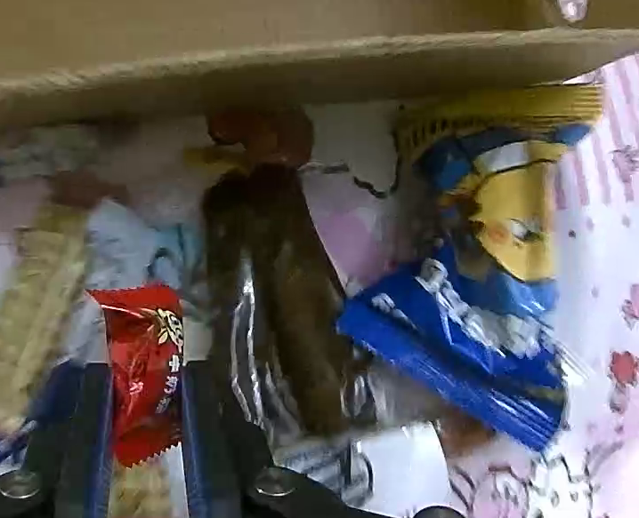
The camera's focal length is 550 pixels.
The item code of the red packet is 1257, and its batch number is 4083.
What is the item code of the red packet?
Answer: The item code of the red packet is 1257.
depth from camera for the blue-and-yellow packet at pixel column 481, row 288
[centimeters]
Answer: 14.1
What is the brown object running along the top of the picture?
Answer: It looks like the side of a cardboard box.
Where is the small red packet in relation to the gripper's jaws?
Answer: Between the two jaws
Between the small red foil snack packet at pixel column 140, row 378 and the point at pixel column 25, row 334, what's closest to the camera?
Answer: small red foil snack packet
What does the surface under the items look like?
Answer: White with pink and red printed patterns
